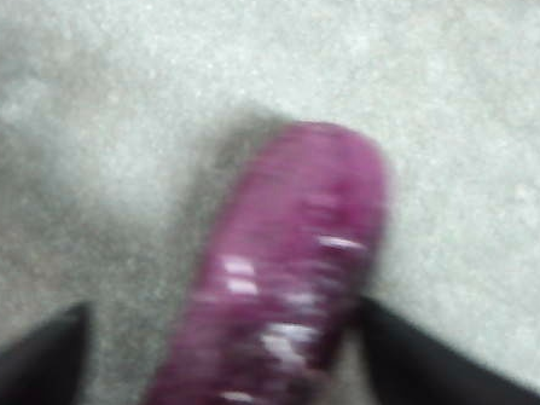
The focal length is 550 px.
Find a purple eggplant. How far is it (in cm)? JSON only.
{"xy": [291, 249], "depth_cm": 11.6}
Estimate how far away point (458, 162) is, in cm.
15.9
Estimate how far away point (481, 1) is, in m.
0.167
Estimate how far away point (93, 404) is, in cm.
14.9
